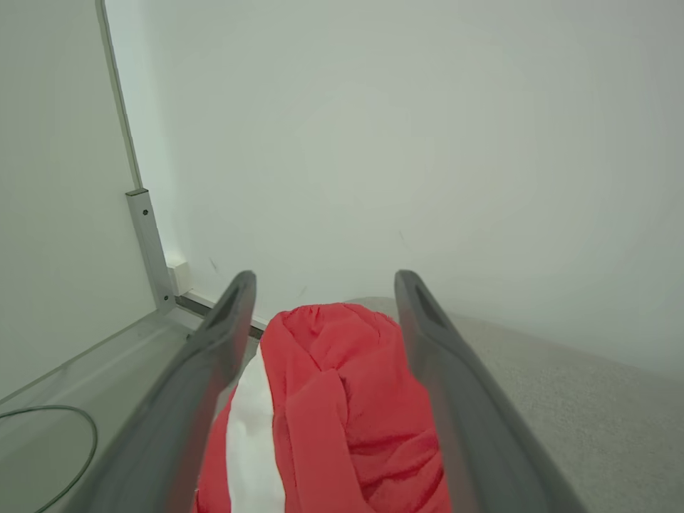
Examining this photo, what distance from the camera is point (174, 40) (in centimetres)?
64.7

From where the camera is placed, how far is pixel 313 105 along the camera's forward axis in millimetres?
562

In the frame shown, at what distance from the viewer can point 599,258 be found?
0.451m

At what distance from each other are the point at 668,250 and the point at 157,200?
939mm

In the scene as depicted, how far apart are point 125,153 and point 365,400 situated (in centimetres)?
72.1

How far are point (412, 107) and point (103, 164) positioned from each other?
0.605 metres

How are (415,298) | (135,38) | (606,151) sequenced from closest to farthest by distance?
(415,298), (606,151), (135,38)

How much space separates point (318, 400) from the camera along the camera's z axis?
0.243 meters

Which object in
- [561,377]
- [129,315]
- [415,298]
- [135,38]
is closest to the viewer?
[415,298]

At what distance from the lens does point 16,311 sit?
579 mm

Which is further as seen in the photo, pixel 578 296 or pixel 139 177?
pixel 139 177

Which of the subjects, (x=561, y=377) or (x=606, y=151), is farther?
(x=606, y=151)

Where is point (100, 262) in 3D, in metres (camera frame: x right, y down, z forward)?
(-0.525, 0.012, 0.699)

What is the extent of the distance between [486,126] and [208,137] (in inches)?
20.15

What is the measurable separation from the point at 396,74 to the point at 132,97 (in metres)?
0.573

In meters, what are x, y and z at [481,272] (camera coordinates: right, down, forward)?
(0.206, 0.024, 0.523)

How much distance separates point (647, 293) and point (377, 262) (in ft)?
1.188

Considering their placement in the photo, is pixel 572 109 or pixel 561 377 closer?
pixel 561 377

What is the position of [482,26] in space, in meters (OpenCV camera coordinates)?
(0.172, -0.283, 0.434)

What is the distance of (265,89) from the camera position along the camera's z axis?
0.592 m

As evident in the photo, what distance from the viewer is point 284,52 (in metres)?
0.555

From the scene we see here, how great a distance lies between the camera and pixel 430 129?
496mm

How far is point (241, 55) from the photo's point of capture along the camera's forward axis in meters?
0.591
